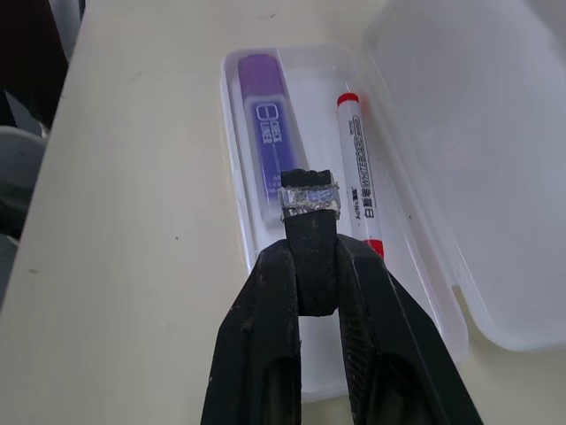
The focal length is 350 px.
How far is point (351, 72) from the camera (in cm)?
23.3
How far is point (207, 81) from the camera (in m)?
0.226
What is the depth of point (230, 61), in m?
0.229
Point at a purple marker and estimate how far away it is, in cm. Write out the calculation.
Pixel: (276, 145)
Endpoints: (250, 142), (298, 134)
Apparent span = √((298 - 250)² + (142 - 134)²) = 49 px
Physical span ≈ 2.8 cm
Depth = focal length · physical span / apparent span = 350 · 2.8 / 49 = 20.0 cm
